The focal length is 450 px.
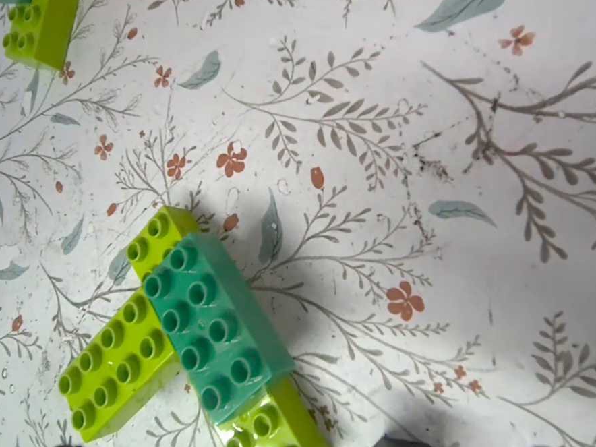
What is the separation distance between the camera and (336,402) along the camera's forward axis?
19.0cm

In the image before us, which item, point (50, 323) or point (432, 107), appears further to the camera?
point (50, 323)

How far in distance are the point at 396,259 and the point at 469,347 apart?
41 mm

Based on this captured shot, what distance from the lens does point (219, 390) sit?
166mm

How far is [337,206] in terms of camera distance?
19.8cm

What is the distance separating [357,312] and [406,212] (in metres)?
0.04

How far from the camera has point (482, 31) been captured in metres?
0.18

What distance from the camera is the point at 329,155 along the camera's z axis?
202mm

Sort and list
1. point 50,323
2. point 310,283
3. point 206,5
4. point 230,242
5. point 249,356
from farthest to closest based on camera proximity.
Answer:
1. point 50,323
2. point 206,5
3. point 230,242
4. point 310,283
5. point 249,356

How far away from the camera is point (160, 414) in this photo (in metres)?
0.23

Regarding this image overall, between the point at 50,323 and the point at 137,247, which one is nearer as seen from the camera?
the point at 137,247

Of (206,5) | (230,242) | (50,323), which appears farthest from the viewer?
(50,323)

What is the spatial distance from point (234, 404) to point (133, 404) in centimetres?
6.0

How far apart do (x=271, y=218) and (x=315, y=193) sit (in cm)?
2.5

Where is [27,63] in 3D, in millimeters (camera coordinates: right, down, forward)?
(-175, -97, 295)

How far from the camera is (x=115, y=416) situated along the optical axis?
0.647 ft

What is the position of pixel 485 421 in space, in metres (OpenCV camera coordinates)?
(0.068, 0.067, 0.164)

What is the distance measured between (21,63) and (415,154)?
26.9cm

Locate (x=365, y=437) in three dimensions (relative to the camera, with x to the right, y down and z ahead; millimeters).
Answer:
(28, 81, 184)

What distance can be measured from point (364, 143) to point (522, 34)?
2.80 inches

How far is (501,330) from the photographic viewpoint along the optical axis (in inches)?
6.48

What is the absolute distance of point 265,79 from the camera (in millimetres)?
223

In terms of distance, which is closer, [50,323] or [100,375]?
[100,375]
